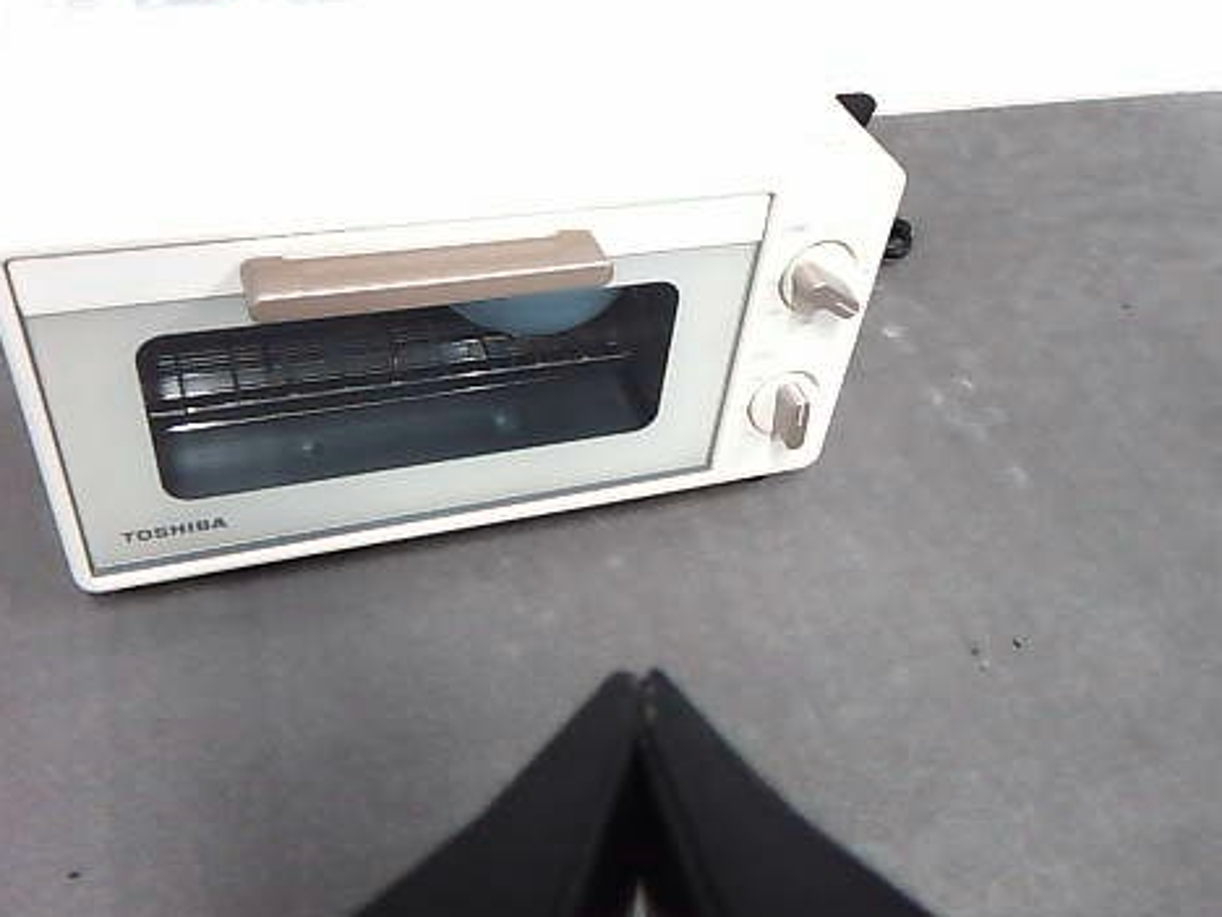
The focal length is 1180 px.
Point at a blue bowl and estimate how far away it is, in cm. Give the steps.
Position in the image: (544, 312)
Edges: (473, 323), (610, 305)
Apparent size = sqrt((610 - 473)^2 + (323 - 305)^2) = 138 px
Actual size ≈ 5.9 cm
Depth = focal length * actual size / apparent size = 1180 * 5.9 / 138 = 50.4 cm
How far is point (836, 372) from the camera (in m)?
0.57
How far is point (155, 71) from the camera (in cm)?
48.7
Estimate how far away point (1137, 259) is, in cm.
86.5
